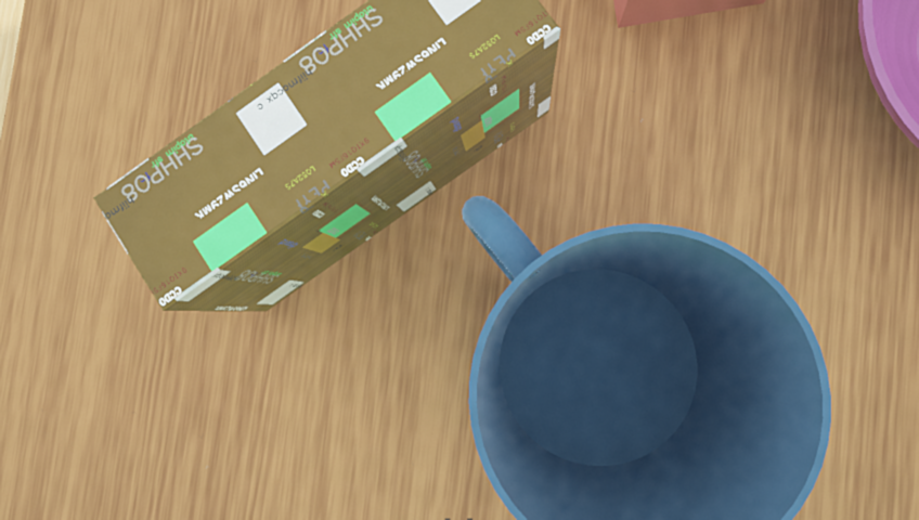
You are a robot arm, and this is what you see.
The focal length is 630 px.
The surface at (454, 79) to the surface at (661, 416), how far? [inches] 6 inches
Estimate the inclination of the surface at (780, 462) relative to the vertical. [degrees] 1 deg
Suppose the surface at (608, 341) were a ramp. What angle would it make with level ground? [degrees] 0 deg
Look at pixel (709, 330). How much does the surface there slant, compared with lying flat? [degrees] 88 deg
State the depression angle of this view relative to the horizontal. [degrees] 83 deg
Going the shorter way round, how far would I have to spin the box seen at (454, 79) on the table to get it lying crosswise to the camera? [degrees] 35 deg
